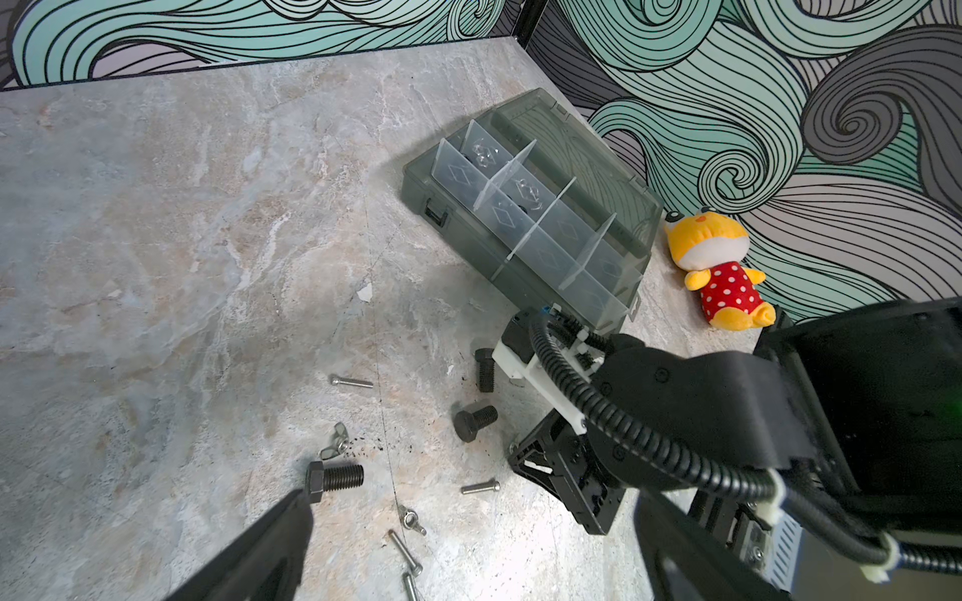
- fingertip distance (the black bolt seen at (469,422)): 22 cm
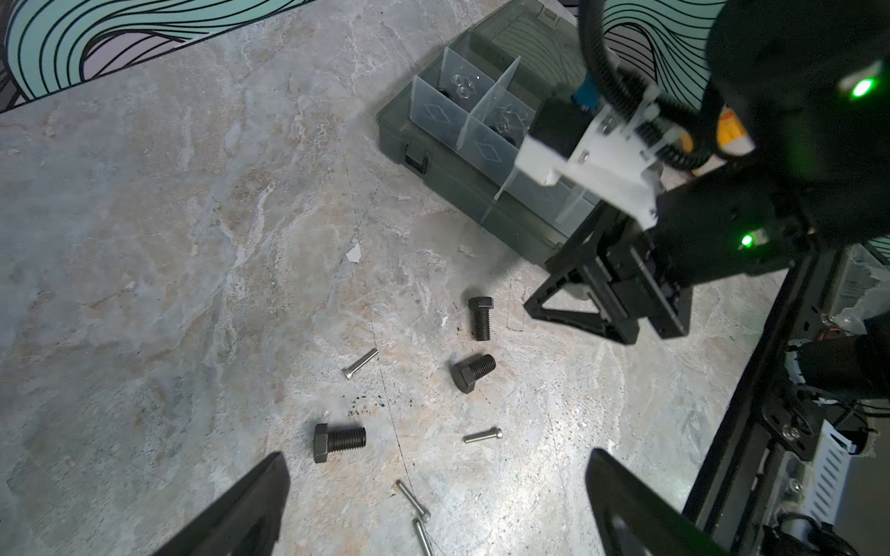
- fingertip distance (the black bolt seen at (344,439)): 19 cm
